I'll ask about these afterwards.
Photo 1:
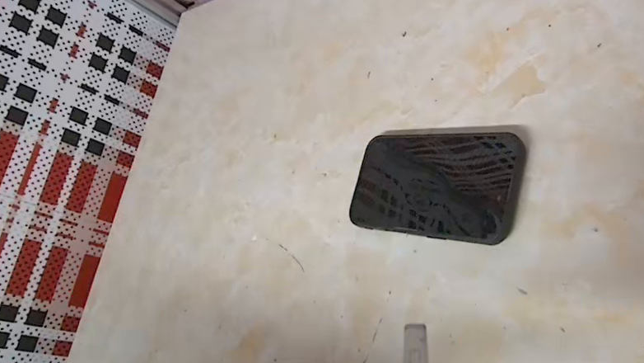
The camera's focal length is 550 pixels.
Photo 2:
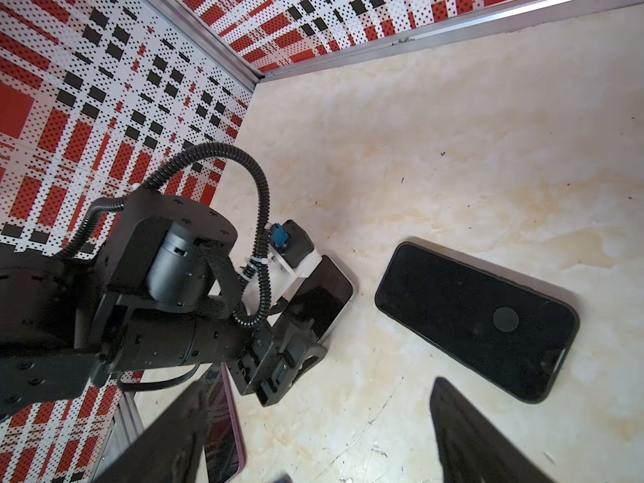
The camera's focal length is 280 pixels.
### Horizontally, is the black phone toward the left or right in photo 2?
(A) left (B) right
(B)

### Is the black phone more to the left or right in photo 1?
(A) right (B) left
(A)

